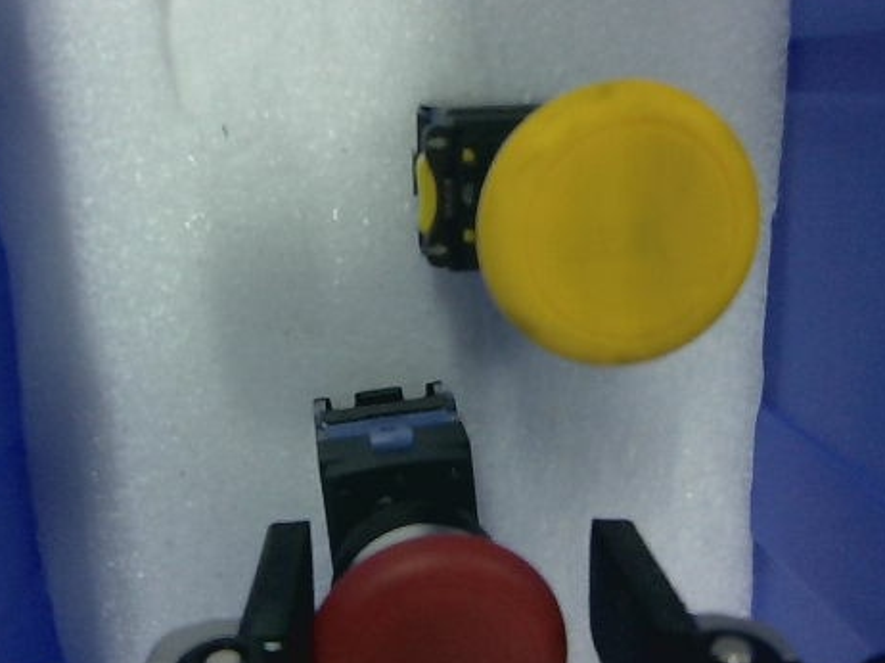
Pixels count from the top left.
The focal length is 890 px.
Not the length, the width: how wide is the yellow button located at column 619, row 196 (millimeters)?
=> Around 37 millimeters
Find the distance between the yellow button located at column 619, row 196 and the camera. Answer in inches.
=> Around 4.5 inches
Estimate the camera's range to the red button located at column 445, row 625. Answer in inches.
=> Around 4.8 inches
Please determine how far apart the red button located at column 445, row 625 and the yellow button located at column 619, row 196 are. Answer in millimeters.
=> Around 63 millimeters
